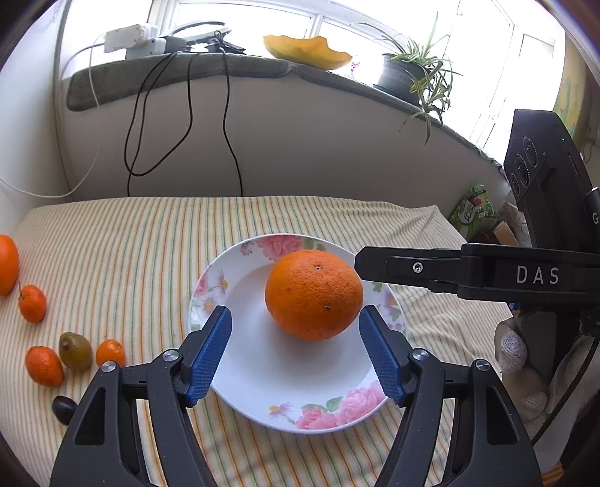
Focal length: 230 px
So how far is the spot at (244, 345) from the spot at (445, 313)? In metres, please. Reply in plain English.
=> The real-world distance between the spot at (244, 345) and the spot at (445, 313) is approximately 0.245 m.
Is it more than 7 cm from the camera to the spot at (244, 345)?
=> Yep
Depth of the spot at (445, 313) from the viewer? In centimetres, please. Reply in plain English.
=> In camera coordinates, the spot at (445, 313) has a depth of 24.3 cm.
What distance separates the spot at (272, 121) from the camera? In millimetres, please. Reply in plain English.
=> From the viewpoint of this photo, the spot at (272, 121) is 368 mm away.
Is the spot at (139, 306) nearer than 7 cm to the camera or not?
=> Nope
